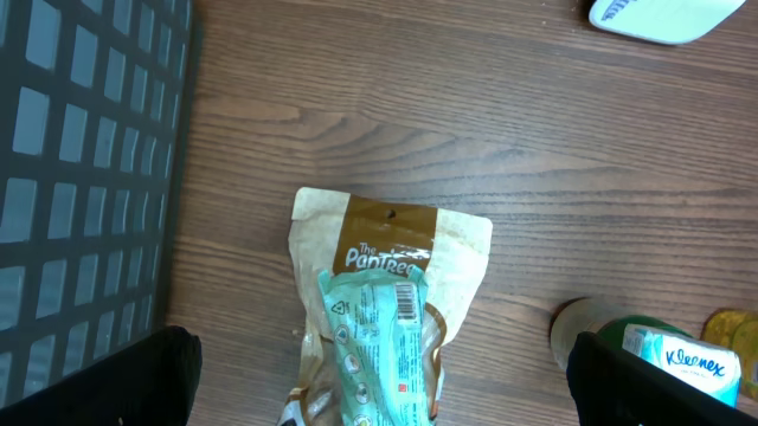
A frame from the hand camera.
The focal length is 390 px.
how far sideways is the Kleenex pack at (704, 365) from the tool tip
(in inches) Right: 6.8 in
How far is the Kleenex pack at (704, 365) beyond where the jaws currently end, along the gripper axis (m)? ~0.076 m
